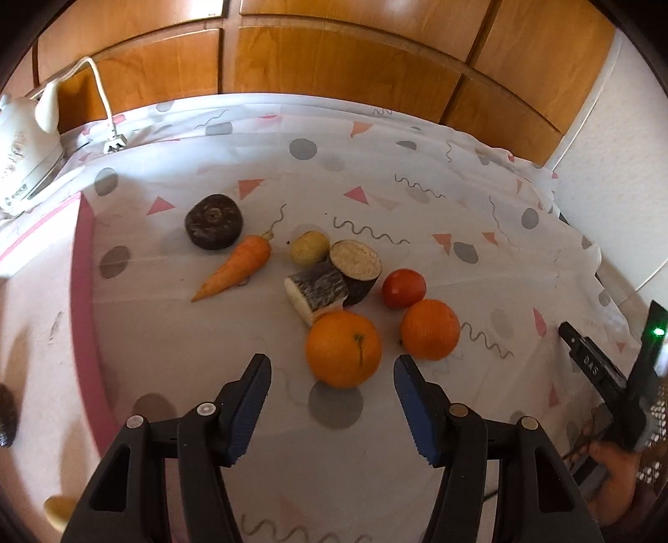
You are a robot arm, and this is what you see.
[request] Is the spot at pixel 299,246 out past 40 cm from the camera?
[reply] Nope
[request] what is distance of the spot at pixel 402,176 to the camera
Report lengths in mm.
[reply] 275 mm
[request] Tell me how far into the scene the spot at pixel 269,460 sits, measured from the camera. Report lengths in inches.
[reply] 4.2 in
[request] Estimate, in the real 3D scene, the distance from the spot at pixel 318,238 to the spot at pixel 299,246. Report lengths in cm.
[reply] 1.3 cm
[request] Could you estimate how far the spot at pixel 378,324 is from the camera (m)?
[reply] 0.166 m
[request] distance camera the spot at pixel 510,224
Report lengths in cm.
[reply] 27.6 cm
